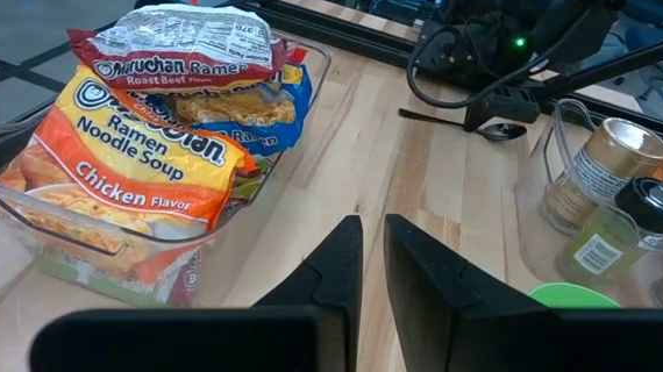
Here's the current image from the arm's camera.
Looking at the gripper, is the orange chicken packet at (132,157) off to its left or its right?

Hmm, left.

Distance of the orange chicken packet at (132,157) from the lens, in mm?

Depth: 226 millimetres.

